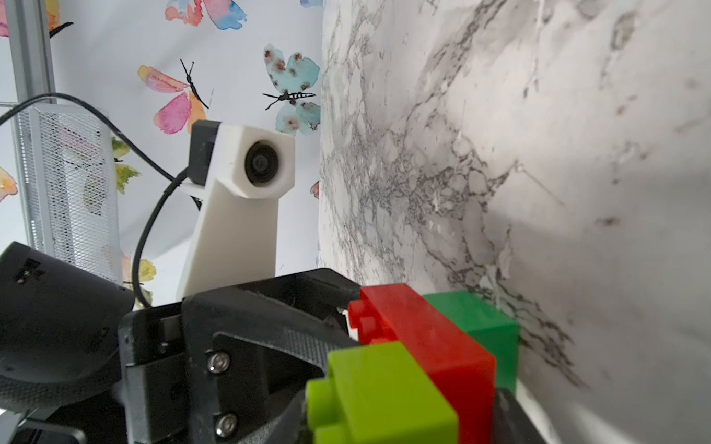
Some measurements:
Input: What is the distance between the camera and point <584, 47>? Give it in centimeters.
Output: 7.6cm.
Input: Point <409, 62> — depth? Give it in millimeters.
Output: 189mm.
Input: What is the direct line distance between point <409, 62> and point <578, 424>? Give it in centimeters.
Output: 17.0cm.
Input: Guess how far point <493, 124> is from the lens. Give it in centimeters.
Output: 11.2cm.
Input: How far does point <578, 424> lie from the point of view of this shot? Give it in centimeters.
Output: 8.1cm.
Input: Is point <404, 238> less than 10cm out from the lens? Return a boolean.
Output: False
